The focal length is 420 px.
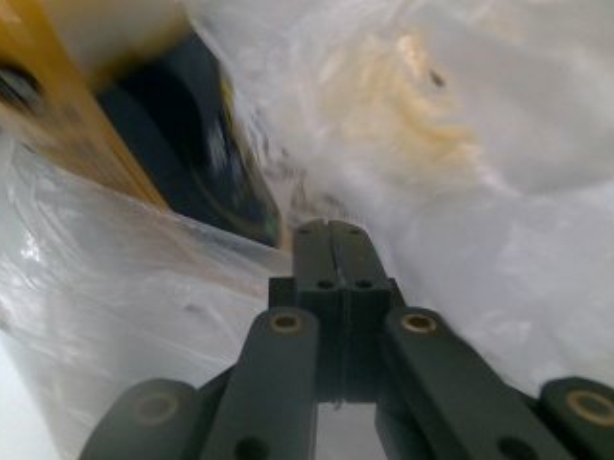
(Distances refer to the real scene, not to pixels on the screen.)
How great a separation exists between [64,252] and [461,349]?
169 mm

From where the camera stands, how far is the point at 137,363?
5.73 inches

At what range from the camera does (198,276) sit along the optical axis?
0.535 feet

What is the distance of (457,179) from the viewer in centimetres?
18.7

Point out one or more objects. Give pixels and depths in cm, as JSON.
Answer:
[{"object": "bag", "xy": [104, 307], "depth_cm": 16.1}, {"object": "blurred bottle", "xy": [6, 87], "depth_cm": 7.3}]

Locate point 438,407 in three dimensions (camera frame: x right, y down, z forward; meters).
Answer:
(0.017, 0.023, 0.054)

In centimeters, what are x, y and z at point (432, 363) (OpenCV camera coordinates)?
(1.8, 1.9, 6.1)

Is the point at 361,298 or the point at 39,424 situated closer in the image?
the point at 361,298

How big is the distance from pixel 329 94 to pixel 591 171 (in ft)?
0.425

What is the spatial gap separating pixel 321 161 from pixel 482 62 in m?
0.107

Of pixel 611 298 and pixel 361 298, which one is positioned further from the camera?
pixel 611 298

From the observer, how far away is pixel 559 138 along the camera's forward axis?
0.619 ft

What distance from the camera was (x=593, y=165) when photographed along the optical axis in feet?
0.589

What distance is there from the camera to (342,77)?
23.8 centimetres

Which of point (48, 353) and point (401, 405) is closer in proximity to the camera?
point (401, 405)

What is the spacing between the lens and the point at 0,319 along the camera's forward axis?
6.70 inches

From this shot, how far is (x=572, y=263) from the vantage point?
0.155 m

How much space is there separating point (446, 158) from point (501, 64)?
7.2cm
